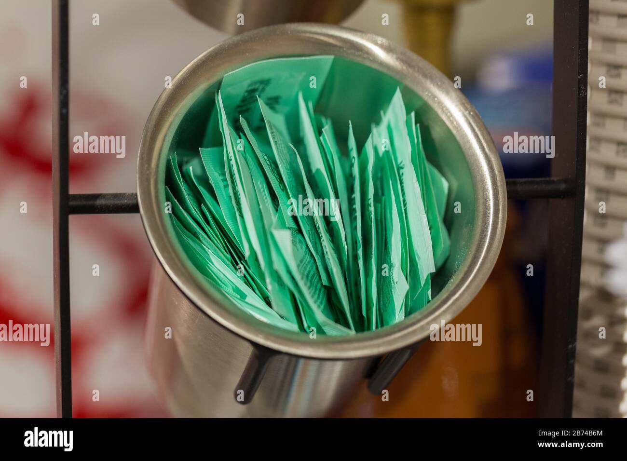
In this picture, how far from the camera is the metal cup rim located at (x=370, y=58)?

Roughly 28.2 centimetres

6.2 centimetres of clearance, enough for the metal cup rim located at (x=370, y=58)?

No

